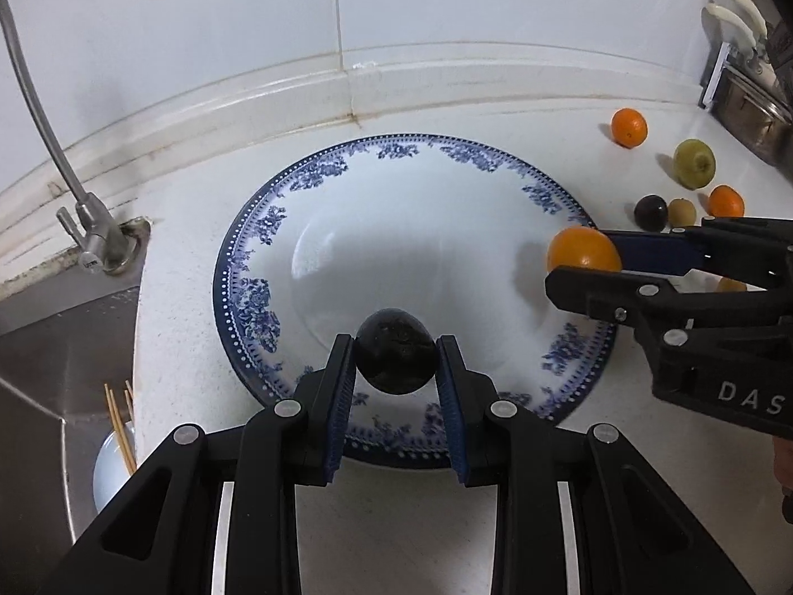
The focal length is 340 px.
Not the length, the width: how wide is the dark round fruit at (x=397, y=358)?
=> around 29 mm
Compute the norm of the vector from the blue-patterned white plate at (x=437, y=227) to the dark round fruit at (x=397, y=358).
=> around 106 mm
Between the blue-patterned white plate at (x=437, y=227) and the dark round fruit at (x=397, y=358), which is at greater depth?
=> the blue-patterned white plate
